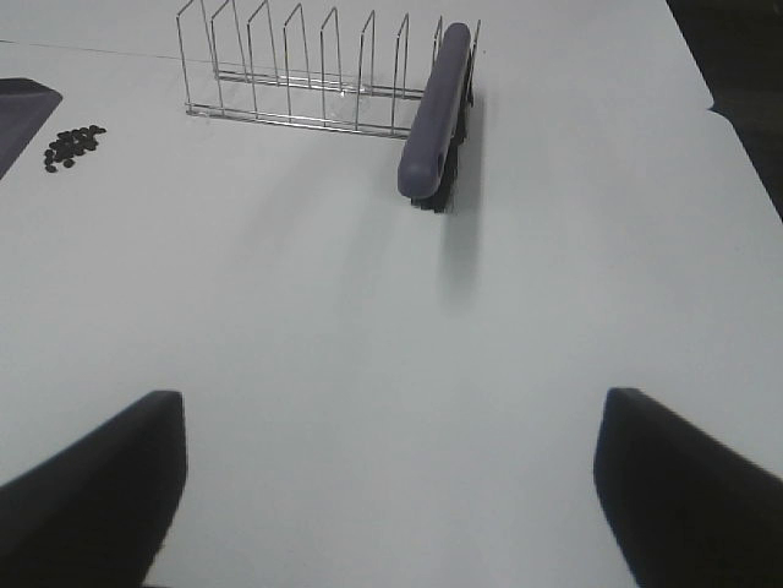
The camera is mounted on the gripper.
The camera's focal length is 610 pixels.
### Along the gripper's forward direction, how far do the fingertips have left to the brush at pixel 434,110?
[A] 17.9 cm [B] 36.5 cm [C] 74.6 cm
[B]

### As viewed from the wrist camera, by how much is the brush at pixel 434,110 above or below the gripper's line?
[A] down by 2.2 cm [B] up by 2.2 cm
[B]

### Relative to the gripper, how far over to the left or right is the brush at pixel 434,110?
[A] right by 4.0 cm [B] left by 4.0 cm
[A]

